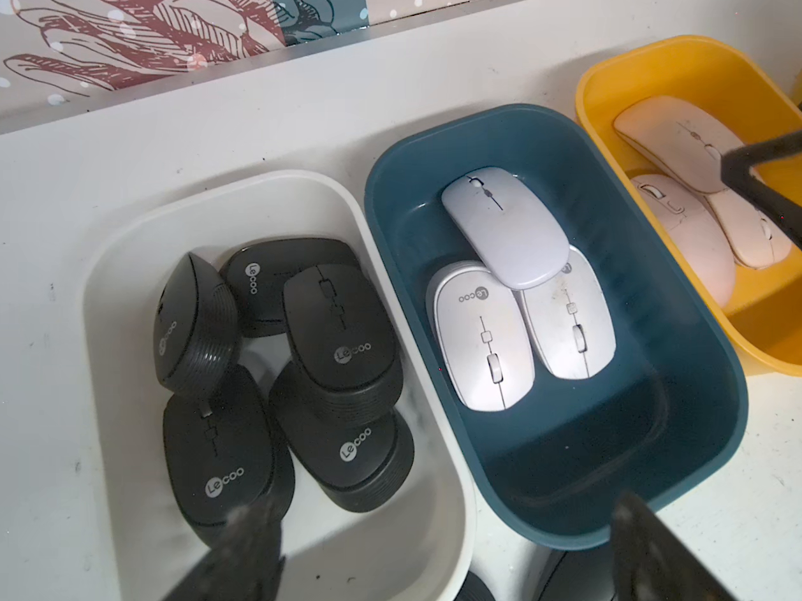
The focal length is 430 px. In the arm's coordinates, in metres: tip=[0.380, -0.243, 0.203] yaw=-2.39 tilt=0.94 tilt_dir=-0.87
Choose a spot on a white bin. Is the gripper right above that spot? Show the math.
White bin: at (377, 568)
Spot straight below the gripper: (420, 504)
Gap right in the image ≈ -0.024 m
Gap up in the image ≈ -0.030 m
Image right, in the arm's axes = (cos(yaw), sin(yaw)) = (cos(-2.39), sin(-2.39)) = (-0.731, -0.683)
Image up, in the arm's axes = (-sin(yaw), cos(yaw)) = (0.683, -0.731)
Move = gap right * image right + gap up * image up = -0.024 * (-0.731, -0.683) + (-0.030) * (0.683, -0.731) = (-0.003, 0.038) m
New position = tip + move = (0.380, -0.243) + (-0.003, 0.038) = (0.377, -0.205) m
Length of the move = sqrt((-0.003)^2 + 0.038^2) = 0.038 m
Lined up (within 0.02 m)? 0.038 >= 0.02, so no
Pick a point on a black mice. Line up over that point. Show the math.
Black mice: at (227, 456)
Spot straight below the gripper: (420, 504)
Gap right in the image ≈ -0.108 m
Gap up in the image ≈ 0.023 m
Image right, in the arm's axes = (cos(yaw), sin(yaw)) = (cos(-2.39), sin(-2.39)) = (-0.731, -0.683)
Image up, in the arm's axes = (-sin(yaw), cos(yaw)) = (0.683, -0.731)
Move = gap right * image right + gap up * image up = -0.108 * (-0.731, -0.683) + 0.023 * (0.683, -0.731) = (0.095, 0.057) m
New position = tip + move = (0.380, -0.243) + (0.095, 0.057) = (0.475, -0.186) m
Length of the move = sqrt(0.095^2 + 0.057^2) = 0.111 m
Lined up to begin with (within 0.02 m)? 0.111 >= 0.02, so no
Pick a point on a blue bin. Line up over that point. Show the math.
Blue bin: at (644, 427)
Spot straight below the gripper: (420, 504)
Gap right in the image ≈ 0.149 m
Gap up in the image ≈ 0.043 m
Image right, in the arm's axes = (cos(yaw), sin(yaw)) = (cos(-2.39), sin(-2.39)) = (-0.731, -0.683)
Image up, in the arm's axes = (-sin(yaw), cos(yaw)) = (0.683, -0.731)
Move = gap right * image right + gap up * image up = 0.149 * (-0.731, -0.683) + 0.043 * (0.683, -0.731) = (-0.080, -0.133) m
New position = tip + move = (0.380, -0.243) + (-0.080, -0.133) = (0.300, -0.376) m
Length of the move = sqrt((-0.080)^2 + (-0.133)^2) = 0.155 m
Lined up to begin with (within 0.02 m)? 0.155 >= 0.02, so no
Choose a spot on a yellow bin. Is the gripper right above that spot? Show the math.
Yellow bin: at (801, 320)
Spot straight below the gripper: (420, 504)
Gap right in the image ≈ 0.288 m
Gap up in the image ≈ 0.117 m
Image right, in the arm's axes = (cos(yaw), sin(yaw)) = (cos(-2.39), sin(-2.39)) = (-0.731, -0.683)
Image up, in the arm's axes = (-sin(yaw), cos(yaw)) = (0.683, -0.731)
Move = gap right * image right + gap up * image up = 0.288 * (-0.731, -0.683) + 0.117 * (0.683, -0.731) = (-0.131, -0.282) m
New position = tip + move = (0.380, -0.243) + (-0.131, -0.282) = (0.249, -0.525) m
Length of the move = sqrt((-0.131)^2 + (-0.282)^2) = 0.311 m
Lined up (within 0.02 m)? 0.311 >= 0.02, so no
